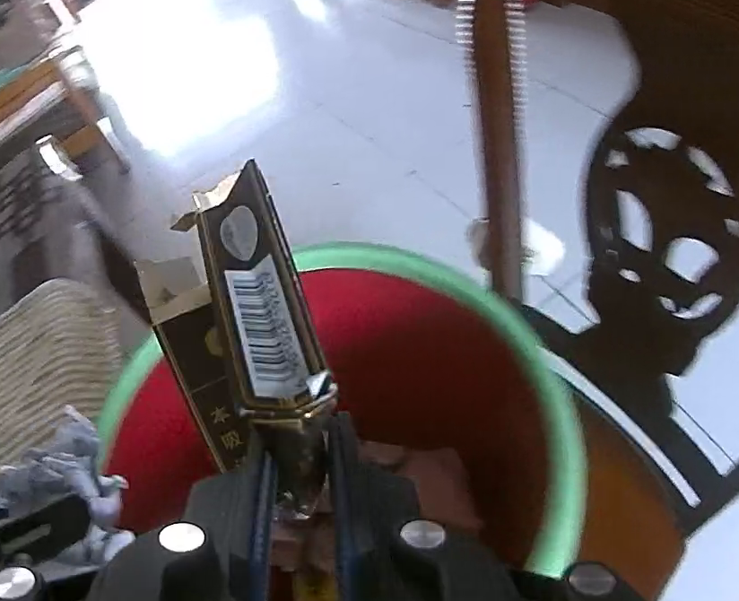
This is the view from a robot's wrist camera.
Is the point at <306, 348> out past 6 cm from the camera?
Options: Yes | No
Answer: Yes
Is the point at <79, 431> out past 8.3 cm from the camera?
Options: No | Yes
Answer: Yes
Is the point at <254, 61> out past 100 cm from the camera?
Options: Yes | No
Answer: Yes
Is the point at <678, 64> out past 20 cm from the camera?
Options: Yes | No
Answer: Yes
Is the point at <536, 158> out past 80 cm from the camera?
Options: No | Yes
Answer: Yes
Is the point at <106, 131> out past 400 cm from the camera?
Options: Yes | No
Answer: No
